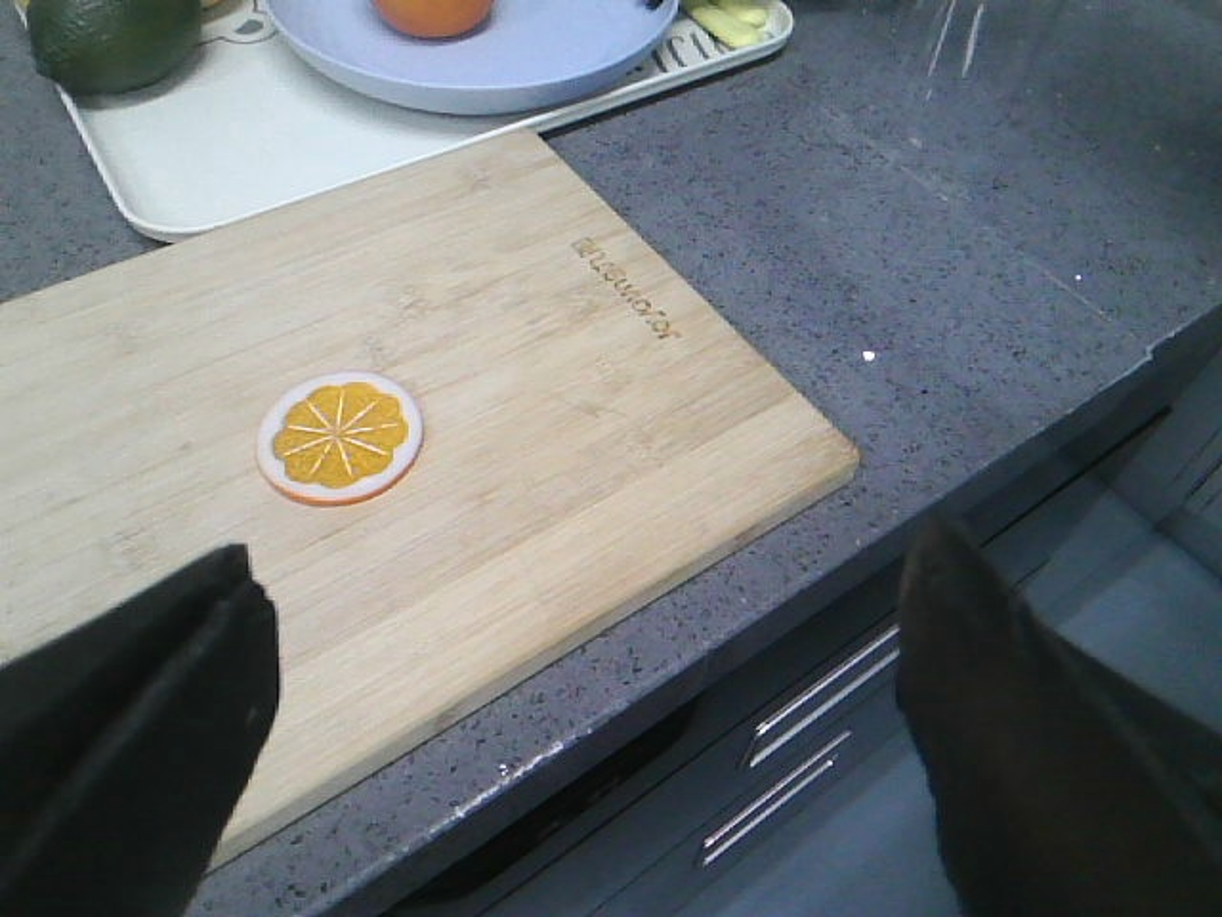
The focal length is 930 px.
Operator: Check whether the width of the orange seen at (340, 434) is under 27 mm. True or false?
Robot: false
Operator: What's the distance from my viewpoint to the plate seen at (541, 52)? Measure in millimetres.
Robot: approx. 525 mm
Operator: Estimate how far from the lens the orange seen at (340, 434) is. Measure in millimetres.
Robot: approx. 336 mm
